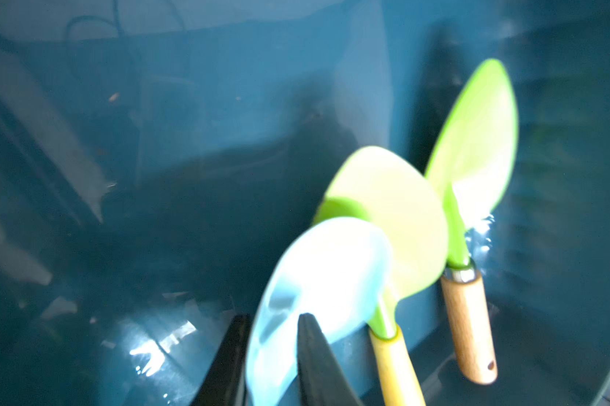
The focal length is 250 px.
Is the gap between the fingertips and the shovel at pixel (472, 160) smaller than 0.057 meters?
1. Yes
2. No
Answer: 2.
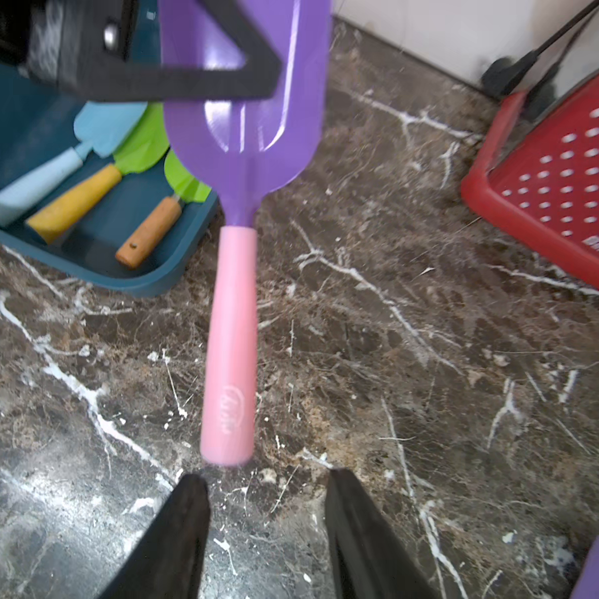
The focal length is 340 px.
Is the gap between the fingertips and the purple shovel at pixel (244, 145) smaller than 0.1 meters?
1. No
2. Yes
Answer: 1.
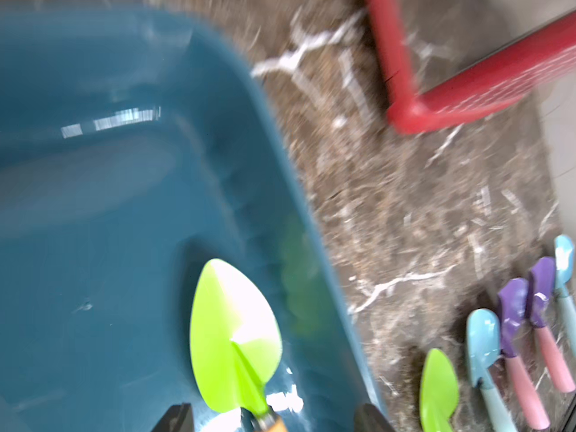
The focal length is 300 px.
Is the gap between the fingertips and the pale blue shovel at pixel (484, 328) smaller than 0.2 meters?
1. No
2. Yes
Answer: 1.
